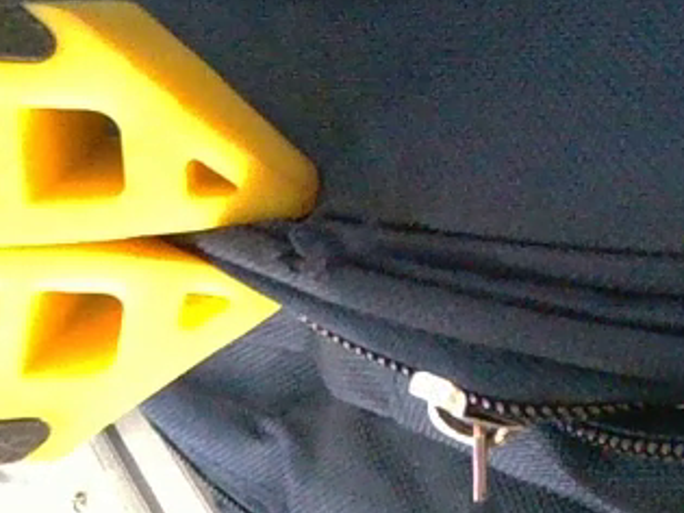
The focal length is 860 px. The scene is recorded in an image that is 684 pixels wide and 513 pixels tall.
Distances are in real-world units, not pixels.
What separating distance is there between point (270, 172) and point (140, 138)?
16 millimetres

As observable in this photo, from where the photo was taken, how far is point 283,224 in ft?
0.351

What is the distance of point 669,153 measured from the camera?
0.272ft

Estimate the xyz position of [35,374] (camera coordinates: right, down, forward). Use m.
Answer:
(-0.035, 0.014, 0.105)

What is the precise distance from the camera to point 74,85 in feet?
0.310

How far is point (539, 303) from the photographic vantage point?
89 millimetres

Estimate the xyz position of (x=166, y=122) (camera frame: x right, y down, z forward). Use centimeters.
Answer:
(-1.9, -1.5, 9.9)

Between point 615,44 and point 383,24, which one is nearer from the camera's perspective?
point 615,44

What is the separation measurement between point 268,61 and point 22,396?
52mm

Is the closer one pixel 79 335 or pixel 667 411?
pixel 667 411

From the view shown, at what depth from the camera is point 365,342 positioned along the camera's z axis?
0.326 ft

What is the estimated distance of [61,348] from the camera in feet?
0.358

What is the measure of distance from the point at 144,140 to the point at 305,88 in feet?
0.079

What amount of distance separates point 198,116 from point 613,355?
54mm

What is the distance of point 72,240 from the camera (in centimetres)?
10.0

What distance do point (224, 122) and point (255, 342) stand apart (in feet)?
0.159

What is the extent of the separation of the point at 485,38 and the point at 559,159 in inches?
0.73

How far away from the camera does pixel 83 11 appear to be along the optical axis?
97 millimetres

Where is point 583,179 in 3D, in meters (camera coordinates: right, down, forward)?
(0.026, -0.008, 0.088)

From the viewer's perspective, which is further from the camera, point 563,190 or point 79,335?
point 79,335

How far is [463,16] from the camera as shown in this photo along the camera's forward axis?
0.332 feet
